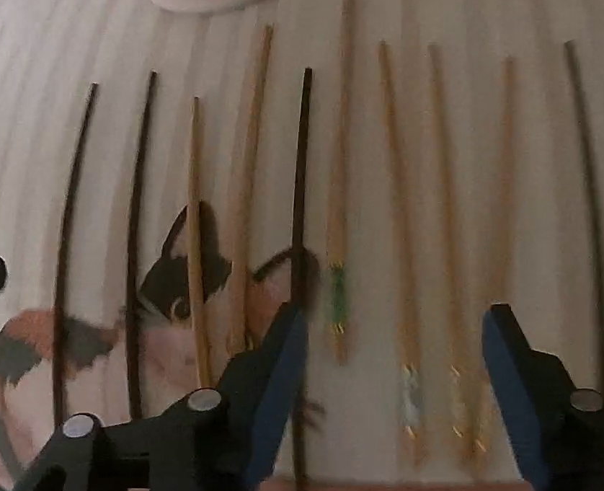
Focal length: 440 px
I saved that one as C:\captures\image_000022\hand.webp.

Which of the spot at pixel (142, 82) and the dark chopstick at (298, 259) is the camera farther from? the spot at pixel (142, 82)
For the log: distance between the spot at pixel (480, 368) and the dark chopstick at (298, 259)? approximately 0.116 m
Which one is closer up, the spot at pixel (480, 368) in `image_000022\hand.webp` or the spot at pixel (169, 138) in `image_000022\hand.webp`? the spot at pixel (480, 368) in `image_000022\hand.webp`
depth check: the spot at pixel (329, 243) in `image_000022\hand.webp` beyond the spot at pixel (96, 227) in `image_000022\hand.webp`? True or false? false
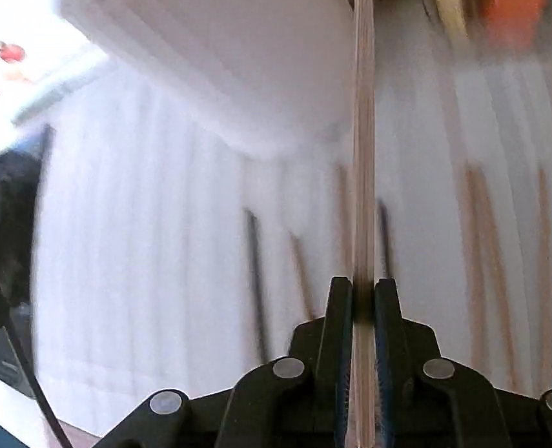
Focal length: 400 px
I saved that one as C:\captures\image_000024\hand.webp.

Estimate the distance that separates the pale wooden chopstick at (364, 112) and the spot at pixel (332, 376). approximately 0.087 m
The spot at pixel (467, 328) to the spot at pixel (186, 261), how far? approximately 0.241 m
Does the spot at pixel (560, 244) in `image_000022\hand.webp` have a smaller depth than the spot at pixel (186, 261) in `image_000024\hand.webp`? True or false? true
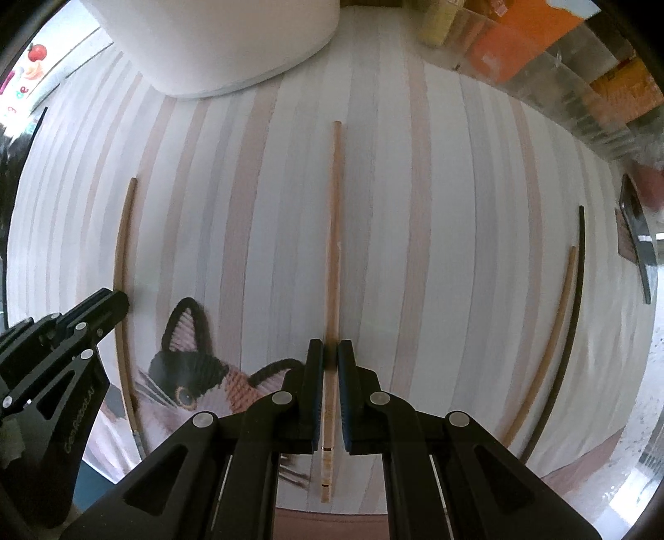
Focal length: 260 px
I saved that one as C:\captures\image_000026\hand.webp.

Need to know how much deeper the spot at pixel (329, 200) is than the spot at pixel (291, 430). approximately 0.068 m
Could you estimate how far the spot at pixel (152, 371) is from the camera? approximately 0.149 m
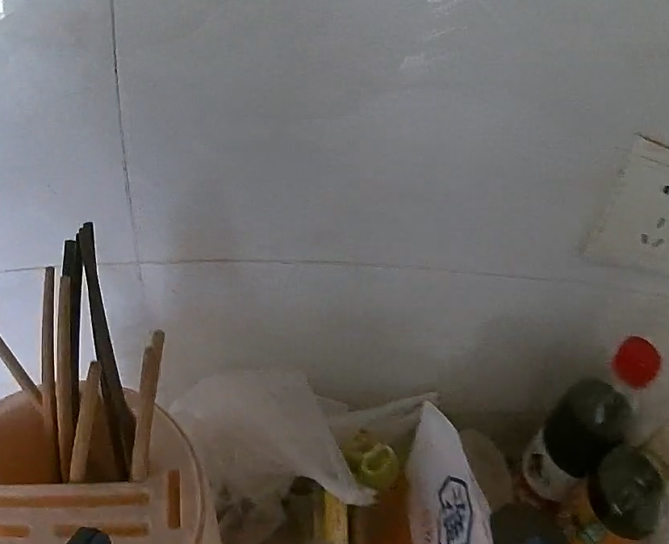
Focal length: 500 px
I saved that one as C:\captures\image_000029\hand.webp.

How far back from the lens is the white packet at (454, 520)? approximately 0.237 m
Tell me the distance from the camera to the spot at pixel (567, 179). approximately 0.257 m
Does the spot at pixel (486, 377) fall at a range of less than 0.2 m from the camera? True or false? false
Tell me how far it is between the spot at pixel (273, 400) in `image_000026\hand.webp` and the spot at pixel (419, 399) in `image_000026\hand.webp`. approximately 0.106 m
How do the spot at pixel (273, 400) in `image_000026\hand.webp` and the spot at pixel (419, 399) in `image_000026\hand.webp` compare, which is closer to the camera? the spot at pixel (273, 400) in `image_000026\hand.webp`
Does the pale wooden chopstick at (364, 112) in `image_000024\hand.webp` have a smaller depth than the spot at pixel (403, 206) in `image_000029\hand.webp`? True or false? true
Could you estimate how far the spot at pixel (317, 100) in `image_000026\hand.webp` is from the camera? approximately 0.139 m
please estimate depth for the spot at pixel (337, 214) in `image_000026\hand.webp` approximately 0.141 m
